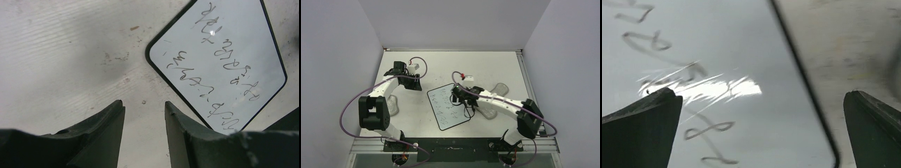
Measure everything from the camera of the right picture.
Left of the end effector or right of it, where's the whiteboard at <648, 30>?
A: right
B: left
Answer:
B
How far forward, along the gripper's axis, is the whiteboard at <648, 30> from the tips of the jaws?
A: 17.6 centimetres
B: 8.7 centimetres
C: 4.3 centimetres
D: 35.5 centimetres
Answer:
B
